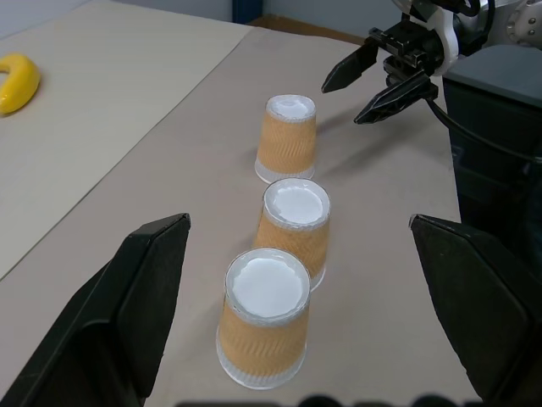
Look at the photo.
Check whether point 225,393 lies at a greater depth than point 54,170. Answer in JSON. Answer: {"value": false}
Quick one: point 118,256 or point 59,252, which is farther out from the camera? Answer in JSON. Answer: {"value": "point 59,252"}
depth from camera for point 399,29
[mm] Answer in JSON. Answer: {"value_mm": 350}
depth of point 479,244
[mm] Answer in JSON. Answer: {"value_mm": 74}
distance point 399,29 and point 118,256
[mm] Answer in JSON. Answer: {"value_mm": 382}
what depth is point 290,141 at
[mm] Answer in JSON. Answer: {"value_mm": 341}
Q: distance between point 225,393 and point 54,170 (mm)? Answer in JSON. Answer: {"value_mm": 308}
